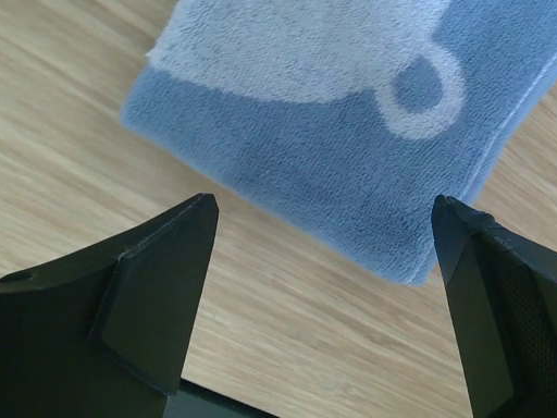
end effector tip to the blue towel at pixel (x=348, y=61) distance: 51 millimeters
